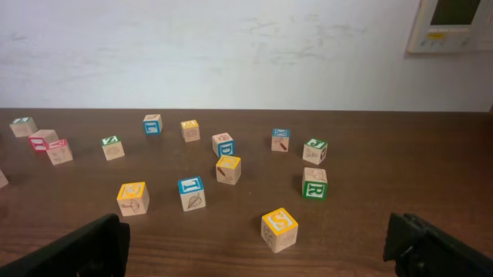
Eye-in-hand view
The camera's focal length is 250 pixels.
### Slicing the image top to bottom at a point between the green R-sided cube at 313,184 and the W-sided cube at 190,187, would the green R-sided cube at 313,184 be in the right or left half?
right

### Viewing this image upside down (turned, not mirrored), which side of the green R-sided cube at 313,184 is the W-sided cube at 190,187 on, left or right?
right

